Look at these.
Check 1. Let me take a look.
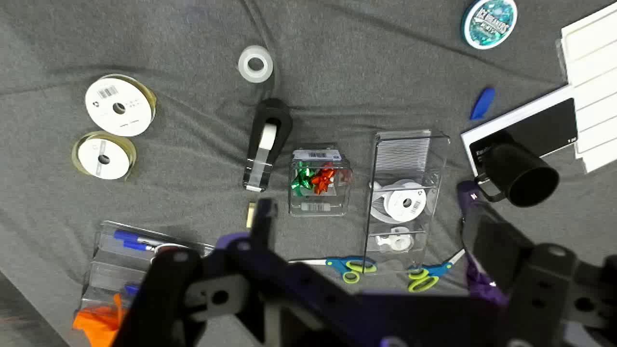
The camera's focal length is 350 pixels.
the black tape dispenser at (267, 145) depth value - 580 millimetres.
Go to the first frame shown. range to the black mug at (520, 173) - 567 millimetres.
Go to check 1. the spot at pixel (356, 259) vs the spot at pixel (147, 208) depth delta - 110 millimetres.
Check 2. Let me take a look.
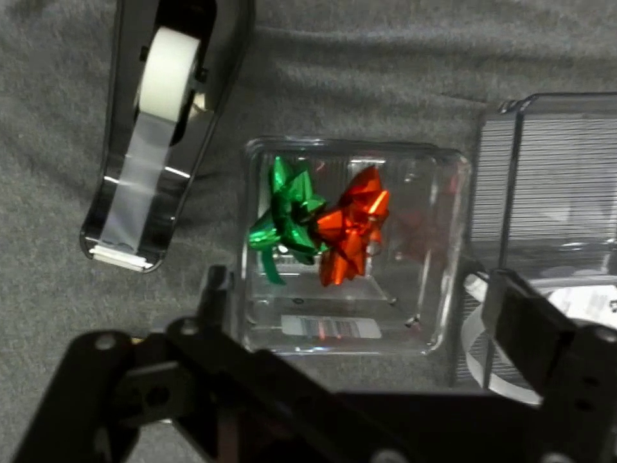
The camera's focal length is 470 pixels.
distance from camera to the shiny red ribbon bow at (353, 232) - 239 millimetres.
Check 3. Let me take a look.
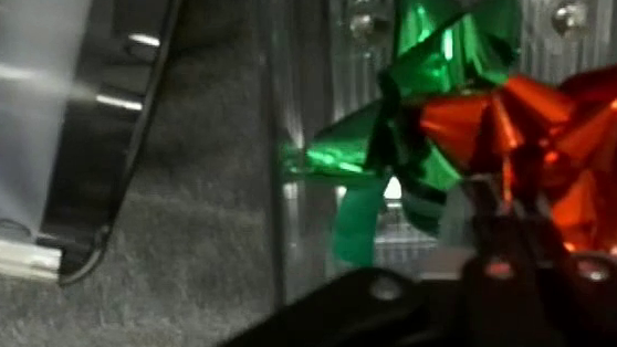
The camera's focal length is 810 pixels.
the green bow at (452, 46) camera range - 172 millimetres.
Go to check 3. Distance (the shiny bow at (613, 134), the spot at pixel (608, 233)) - 20 millimetres.
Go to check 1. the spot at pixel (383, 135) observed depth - 647 millimetres.
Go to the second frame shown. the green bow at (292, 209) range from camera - 230 millimetres.
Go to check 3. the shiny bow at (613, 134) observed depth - 158 millimetres.
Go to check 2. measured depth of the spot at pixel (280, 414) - 80 millimetres.
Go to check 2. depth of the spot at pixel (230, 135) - 290 millimetres.
